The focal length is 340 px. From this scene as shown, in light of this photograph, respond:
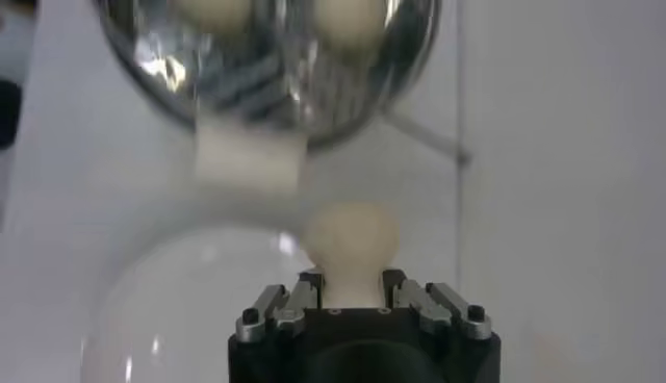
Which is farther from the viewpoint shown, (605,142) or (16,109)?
(16,109)

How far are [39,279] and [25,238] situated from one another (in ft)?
0.154

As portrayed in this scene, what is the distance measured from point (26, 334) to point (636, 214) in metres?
0.659

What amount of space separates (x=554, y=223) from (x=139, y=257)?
503 mm

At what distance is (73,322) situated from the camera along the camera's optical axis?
37.8 cm

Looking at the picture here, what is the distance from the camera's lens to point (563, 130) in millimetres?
435

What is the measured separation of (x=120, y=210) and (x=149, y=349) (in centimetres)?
16.5

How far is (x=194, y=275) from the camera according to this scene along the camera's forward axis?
16.29 inches

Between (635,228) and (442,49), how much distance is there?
383mm

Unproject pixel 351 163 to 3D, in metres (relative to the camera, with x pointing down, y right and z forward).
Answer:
(-0.049, 0.023, 0.502)

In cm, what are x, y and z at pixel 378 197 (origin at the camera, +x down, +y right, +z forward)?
(-0.1, 6.3, 51.0)

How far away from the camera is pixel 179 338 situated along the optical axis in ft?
1.327

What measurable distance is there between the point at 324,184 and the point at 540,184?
0.939 feet

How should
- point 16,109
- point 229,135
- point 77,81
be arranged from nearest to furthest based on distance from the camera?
point 229,135, point 77,81, point 16,109

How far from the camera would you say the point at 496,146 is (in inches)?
20.17

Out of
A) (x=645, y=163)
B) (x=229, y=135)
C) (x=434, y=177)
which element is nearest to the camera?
(x=229, y=135)

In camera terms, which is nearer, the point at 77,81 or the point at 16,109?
the point at 77,81

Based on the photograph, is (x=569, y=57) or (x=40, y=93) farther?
(x=569, y=57)

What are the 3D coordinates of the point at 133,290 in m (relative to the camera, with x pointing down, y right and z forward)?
(0.105, -0.229, 0.386)

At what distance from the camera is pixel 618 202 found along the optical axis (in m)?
0.370

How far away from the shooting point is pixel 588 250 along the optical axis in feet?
1.252

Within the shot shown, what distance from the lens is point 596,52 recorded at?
0.421 m

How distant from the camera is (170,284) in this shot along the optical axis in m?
0.404
